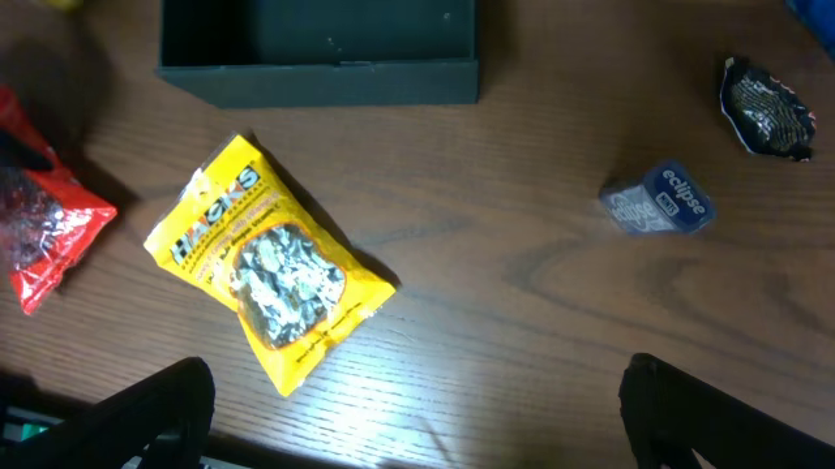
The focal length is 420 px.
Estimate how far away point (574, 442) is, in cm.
29.9
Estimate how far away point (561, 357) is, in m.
0.30
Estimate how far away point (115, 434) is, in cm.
6.6
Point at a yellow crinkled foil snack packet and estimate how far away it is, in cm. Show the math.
Pixel: (239, 241)
Opposite edges: (188, 187), (339, 342)
Span in the image = sqrt((339 - 188)^2 + (342 - 187)^2) = 216 px
Real span ≈ 16.4 cm
Distance = focal length * real span / span in the image = 420 * 16.4 / 216 = 31.9 cm
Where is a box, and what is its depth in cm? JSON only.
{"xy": [253, 52], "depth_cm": 32.9}
